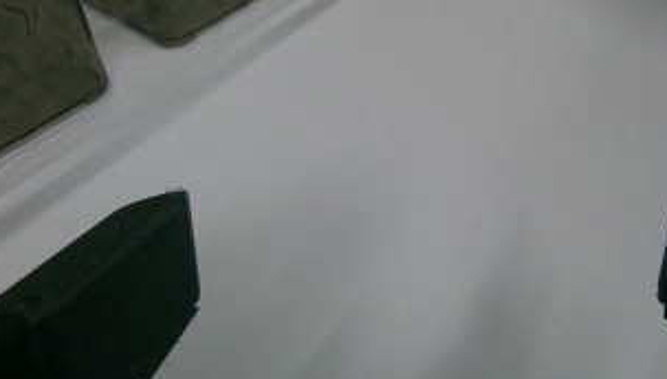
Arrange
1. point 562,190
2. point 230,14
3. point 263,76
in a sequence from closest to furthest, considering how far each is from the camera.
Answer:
point 562,190 < point 263,76 < point 230,14

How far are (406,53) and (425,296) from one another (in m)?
0.127

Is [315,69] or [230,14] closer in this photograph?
[315,69]

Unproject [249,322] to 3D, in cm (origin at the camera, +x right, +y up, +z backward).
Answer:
(-2.4, -3.9, -14.5)

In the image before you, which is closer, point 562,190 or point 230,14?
point 562,190

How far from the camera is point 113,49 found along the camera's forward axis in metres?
0.220

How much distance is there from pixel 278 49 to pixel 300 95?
0.033 meters

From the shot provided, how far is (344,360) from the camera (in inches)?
5.46

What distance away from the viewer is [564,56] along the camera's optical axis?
235 mm

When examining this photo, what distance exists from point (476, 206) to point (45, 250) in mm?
143

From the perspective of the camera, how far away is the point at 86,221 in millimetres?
165

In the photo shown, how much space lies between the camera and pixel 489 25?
24.9 cm

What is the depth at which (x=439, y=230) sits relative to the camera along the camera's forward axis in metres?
0.167

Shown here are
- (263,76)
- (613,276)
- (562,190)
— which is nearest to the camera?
(613,276)

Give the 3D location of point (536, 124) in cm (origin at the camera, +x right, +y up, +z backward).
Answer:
(9.0, 2.9, -20.3)

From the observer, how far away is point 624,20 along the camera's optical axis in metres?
0.260

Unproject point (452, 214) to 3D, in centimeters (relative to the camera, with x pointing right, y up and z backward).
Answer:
(4.4, -0.9, -17.1)

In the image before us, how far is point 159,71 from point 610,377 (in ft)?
0.674

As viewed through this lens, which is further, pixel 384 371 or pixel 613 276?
pixel 613 276

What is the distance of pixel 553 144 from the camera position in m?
0.196

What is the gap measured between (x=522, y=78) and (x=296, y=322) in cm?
15.9

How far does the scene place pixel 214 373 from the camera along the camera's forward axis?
136 millimetres
